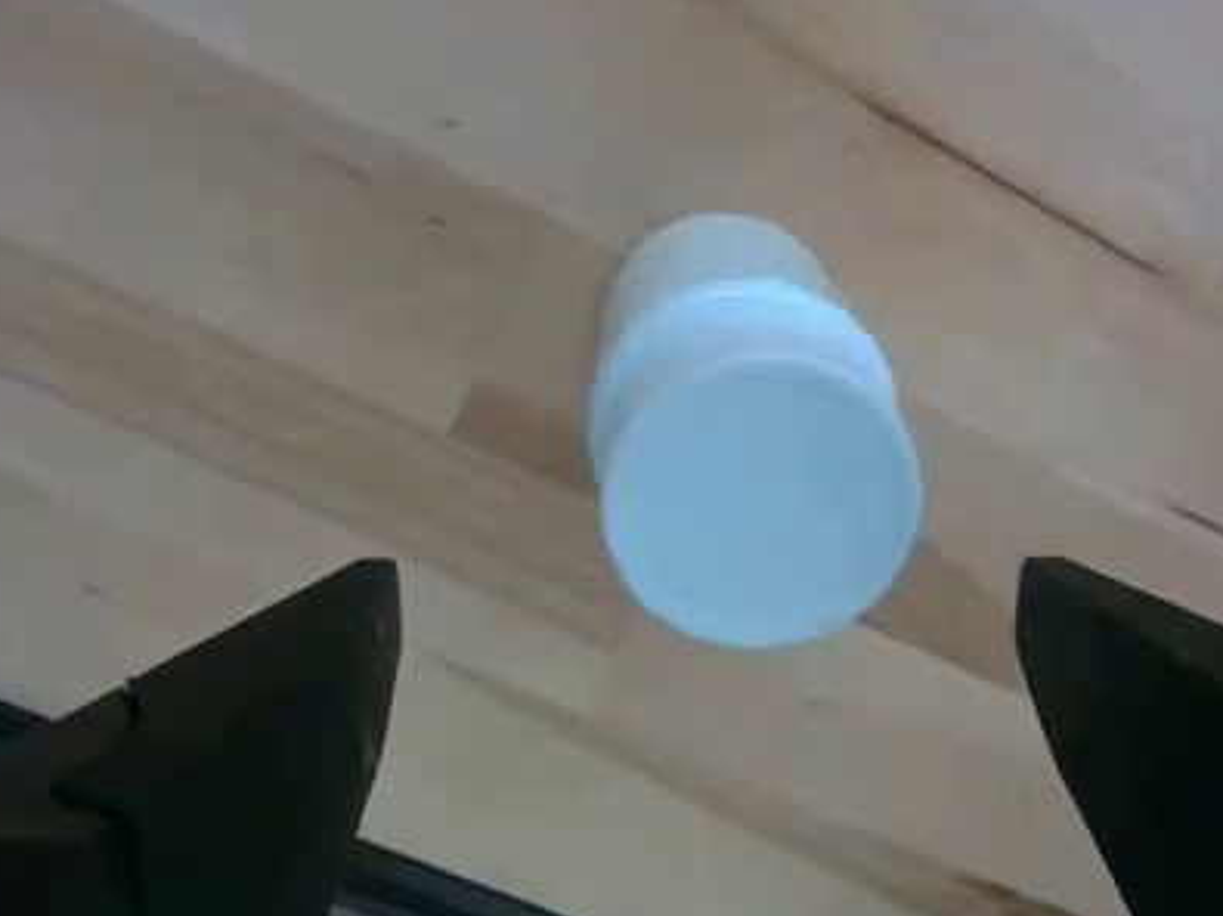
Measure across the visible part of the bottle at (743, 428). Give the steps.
Real span ≈ 3.4 cm
Endpoints: (592, 458), (899, 399)
Span in pixels = √((899 − 592)² + (458 − 399)²) = 313 px
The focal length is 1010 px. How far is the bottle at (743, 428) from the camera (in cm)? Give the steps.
Distance = focal length × real span / span in pixels = 1010 × 3.4 / 313 = 11.0 cm
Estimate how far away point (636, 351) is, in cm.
11.9
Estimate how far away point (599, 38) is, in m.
0.15
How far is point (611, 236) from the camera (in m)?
0.17
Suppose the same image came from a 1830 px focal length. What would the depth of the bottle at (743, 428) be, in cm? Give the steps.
Distance = focal length × real span / span in pixels = 1830 × 3.4 / 313 = 19.9 cm
